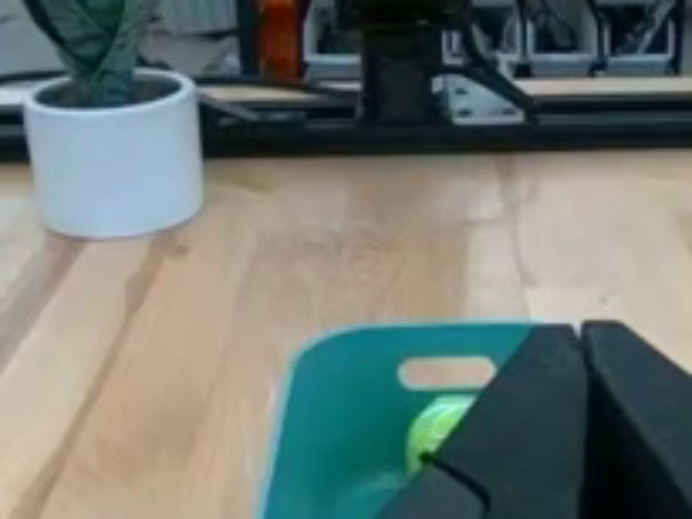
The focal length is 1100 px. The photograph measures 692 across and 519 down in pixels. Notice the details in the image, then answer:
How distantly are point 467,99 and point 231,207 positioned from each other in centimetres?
20.1

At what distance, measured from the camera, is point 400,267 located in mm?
578

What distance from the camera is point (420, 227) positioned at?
24.56 inches

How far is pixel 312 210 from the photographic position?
65.9 cm

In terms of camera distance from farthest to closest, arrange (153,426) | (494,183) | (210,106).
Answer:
(210,106)
(494,183)
(153,426)

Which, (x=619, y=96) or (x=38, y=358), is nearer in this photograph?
(x=38, y=358)

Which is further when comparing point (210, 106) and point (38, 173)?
point (210, 106)

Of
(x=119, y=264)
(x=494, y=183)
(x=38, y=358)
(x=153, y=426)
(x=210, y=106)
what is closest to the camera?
(x=153, y=426)

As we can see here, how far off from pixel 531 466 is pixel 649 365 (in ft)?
0.07

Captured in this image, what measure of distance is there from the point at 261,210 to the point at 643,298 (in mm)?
242

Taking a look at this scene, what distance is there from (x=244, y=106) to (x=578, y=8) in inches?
67.76

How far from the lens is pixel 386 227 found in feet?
2.06

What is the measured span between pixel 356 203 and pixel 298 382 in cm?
30.9

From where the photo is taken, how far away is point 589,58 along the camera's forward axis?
2338 millimetres

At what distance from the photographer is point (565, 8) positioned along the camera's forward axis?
7.715 ft

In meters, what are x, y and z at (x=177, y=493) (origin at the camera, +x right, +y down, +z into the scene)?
(-0.059, 0.084, 0.411)

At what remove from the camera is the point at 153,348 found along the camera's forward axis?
0.51 m

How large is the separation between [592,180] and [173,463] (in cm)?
35.5

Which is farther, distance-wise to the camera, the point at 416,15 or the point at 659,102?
the point at 659,102

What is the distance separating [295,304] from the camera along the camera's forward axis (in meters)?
0.54

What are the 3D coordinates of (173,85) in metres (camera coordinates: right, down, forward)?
(-0.100, -0.104, 0.654)

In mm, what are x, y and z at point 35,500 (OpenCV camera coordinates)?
(-109, 85, 413)

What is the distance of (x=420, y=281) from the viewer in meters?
0.56
